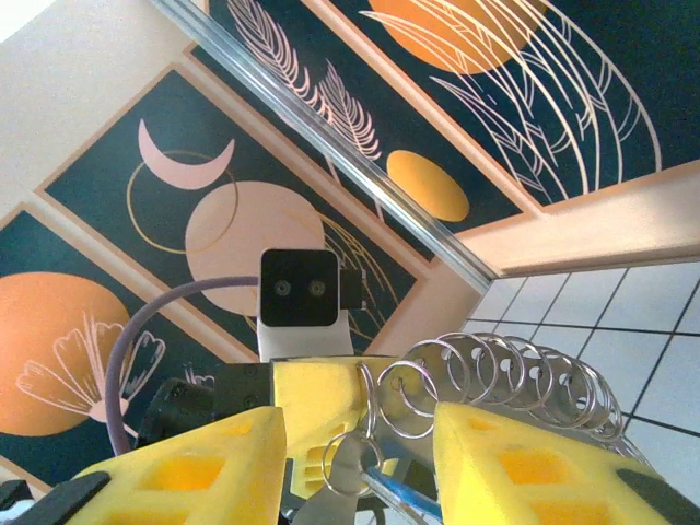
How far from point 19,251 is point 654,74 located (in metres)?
0.87

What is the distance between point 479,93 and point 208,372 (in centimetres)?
61.4

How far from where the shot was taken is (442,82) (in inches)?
21.67

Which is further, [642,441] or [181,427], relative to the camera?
[642,441]

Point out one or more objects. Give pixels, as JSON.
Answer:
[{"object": "key", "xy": [404, 496]}]

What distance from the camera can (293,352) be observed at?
22.1cm

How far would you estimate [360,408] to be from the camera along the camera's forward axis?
13.4 cm

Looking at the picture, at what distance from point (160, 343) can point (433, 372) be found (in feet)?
2.30

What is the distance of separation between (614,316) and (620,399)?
0.12 meters

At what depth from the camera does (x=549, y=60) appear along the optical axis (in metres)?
0.43

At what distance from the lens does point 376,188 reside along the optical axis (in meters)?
0.85

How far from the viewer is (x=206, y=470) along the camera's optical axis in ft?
0.23

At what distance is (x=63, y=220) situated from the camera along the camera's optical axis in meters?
0.71

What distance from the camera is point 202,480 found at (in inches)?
2.77

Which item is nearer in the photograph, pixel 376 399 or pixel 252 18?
pixel 376 399

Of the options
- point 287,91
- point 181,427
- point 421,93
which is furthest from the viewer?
point 287,91

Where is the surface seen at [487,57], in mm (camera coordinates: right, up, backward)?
(153, 232, -476)

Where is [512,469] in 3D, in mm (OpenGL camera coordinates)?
(26, -33, -70)
